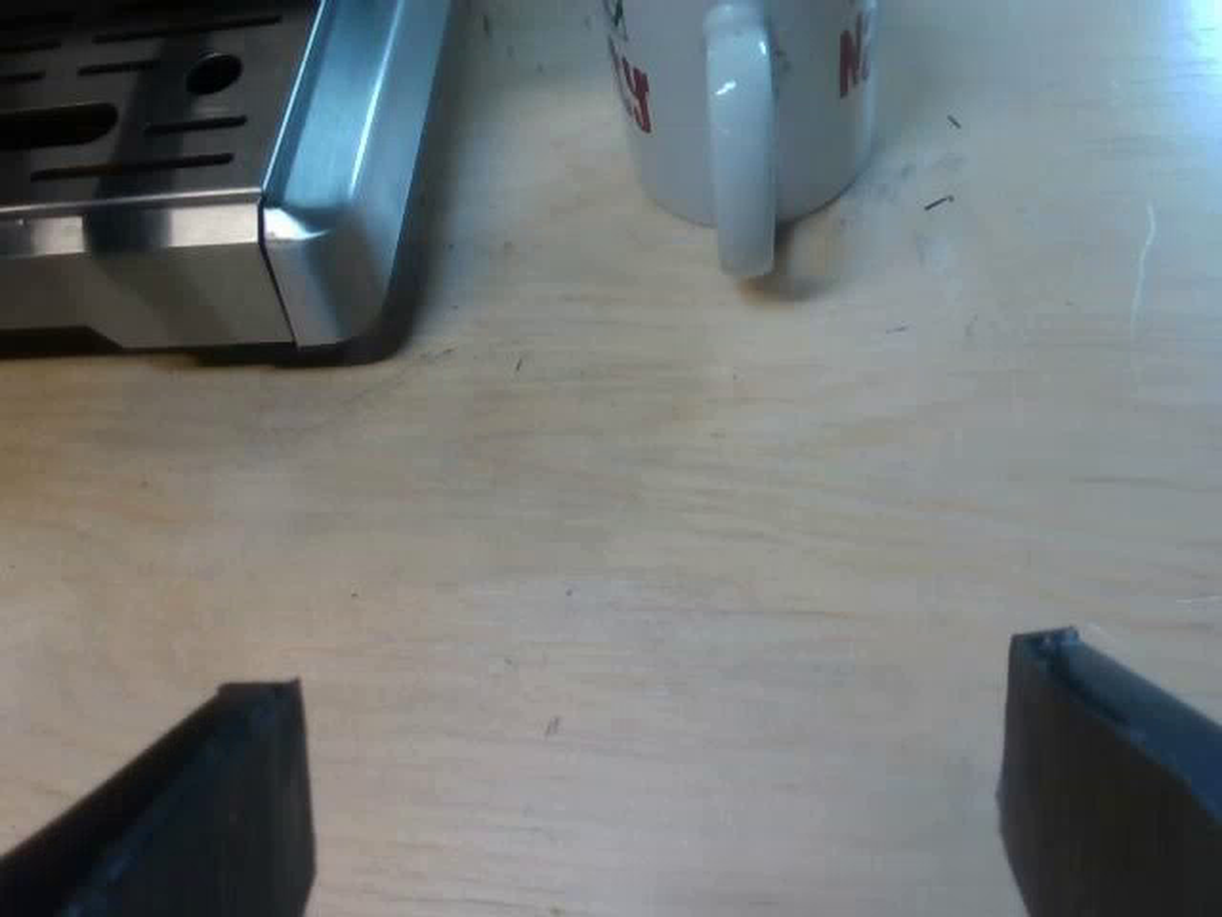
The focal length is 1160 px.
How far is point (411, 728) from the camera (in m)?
0.30
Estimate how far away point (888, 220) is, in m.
0.37
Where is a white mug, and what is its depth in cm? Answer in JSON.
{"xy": [764, 96], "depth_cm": 29.7}
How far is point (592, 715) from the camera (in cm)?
29.6
